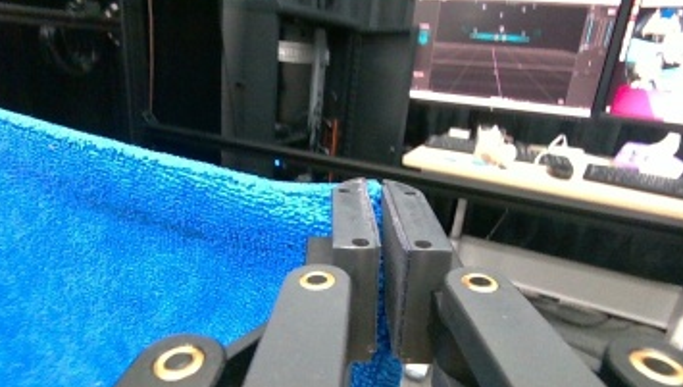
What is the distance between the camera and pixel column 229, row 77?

Approx. 150.0cm

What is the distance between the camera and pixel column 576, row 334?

Approx. 167.9cm

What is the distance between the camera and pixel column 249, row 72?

Approx. 147.5cm

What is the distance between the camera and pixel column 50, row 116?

Approx. 124.7cm

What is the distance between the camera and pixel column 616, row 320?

Approx. 177.5cm

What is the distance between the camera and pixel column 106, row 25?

Approx. 124.7cm

